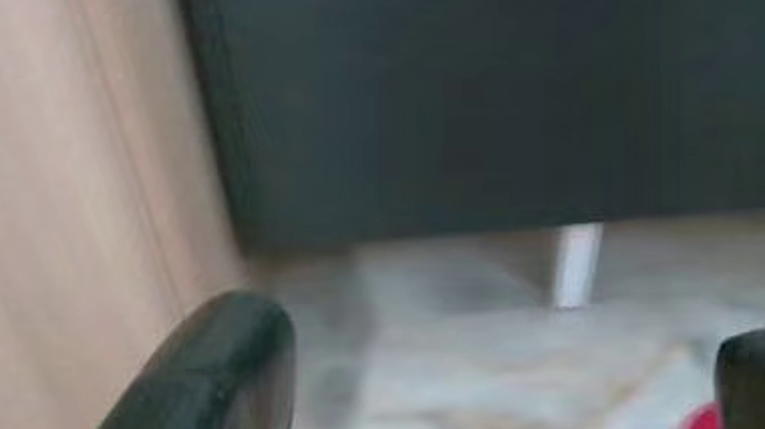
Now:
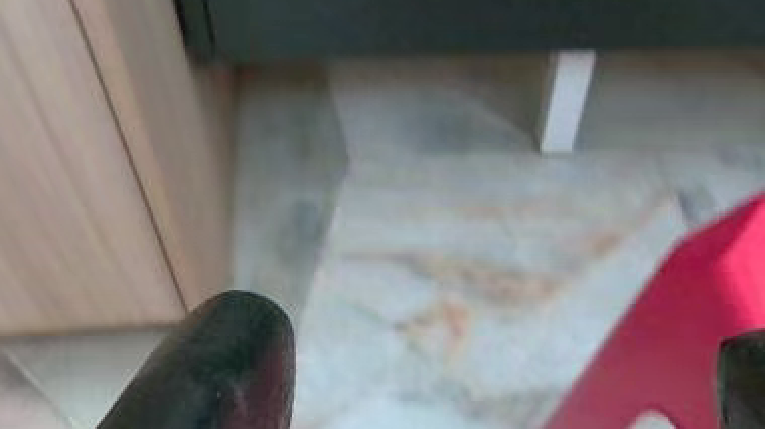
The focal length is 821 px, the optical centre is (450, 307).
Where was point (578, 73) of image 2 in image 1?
[588, 230]
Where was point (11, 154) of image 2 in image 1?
[82, 345]
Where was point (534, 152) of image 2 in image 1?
[549, 307]
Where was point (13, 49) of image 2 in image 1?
[93, 258]
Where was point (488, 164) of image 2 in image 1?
[507, 321]
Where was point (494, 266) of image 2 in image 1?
[519, 420]
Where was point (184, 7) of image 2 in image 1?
[231, 203]
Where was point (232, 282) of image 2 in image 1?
out of view
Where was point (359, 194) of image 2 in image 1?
[387, 356]
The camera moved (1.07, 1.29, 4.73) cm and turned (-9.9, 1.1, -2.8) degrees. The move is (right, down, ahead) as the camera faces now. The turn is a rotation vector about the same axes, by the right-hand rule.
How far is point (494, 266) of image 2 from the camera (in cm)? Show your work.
Same point in image 1: (519, 420)
Lens distortion: small
Corrected for the turn = (519, 420) rotated by (9.9, -1.1, 2.8) degrees = (500, 280)
Disparity in y = 280 − 266 = 14 px
Pixels from centre = 280 − 307 = -27 px
Depth = (focal length × move down − pixels from centre × move ahead) / disparity = (821 × 1.29 − (-27) × 4.73) / 14 = (1059.09 − (-127.71)) / 14 = 1186.8 / 14 = 84.8 cm
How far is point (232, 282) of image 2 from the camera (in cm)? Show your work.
Same point in image 1: out of view, so can't triangulate
Estimated depth ≈ 81.3 cm
